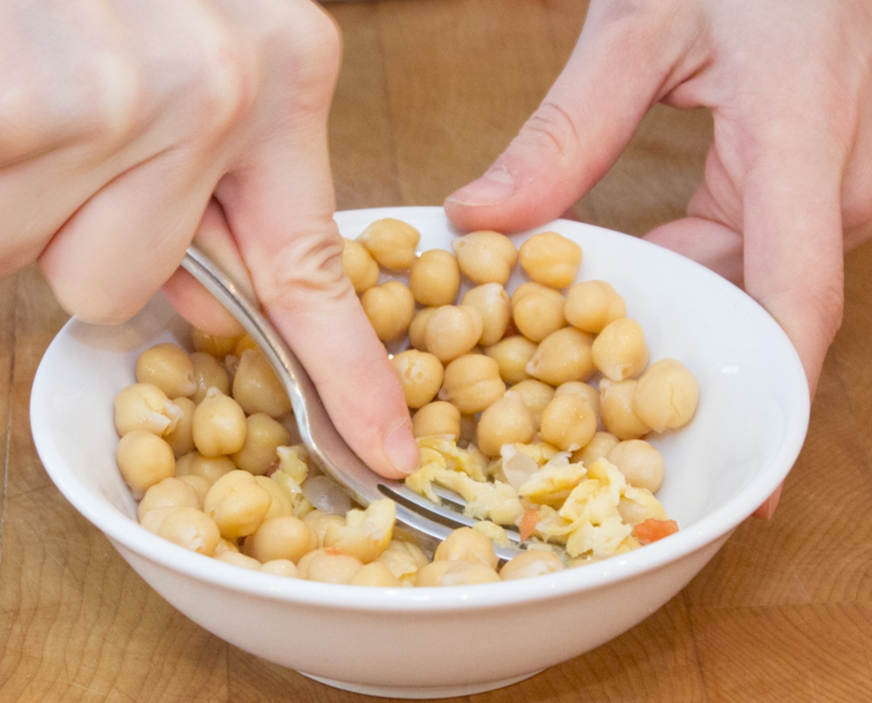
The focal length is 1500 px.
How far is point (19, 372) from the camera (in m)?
0.362
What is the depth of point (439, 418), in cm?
32.7
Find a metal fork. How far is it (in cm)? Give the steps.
Pixel: (322, 425)
Opposite edges: (184, 260), (500, 558)
Size in pixels = √((500 - 184)² + (558 - 260)²) = 434 px
Physical size ≈ 8.8 cm
Depth = focal length × physical size / size in pixels = 1500 × 8.8 / 434 = 30.4 cm
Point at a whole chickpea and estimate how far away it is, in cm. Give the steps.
Pixel: (471, 383)
Opposite edges: (439, 394), (499, 374)
Size in pixels = √((499 - 439)² + (394 - 374)²) = 63 px
Physical size ≈ 1.4 cm
Depth = focal length × physical size / size in pixels = 1500 × 1.4 / 63 = 33.3 cm
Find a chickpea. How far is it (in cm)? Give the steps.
Pixel: (455, 574)
Opposite edges: (415, 576), (498, 574)
Size in pixels = √((498 - 415)² + (576 - 574)²) = 83 px
Physical size ≈ 1.5 cm
Depth = focal length × physical size / size in pixels = 1500 × 1.5 / 83 = 27.1 cm
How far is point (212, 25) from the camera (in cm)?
25.1
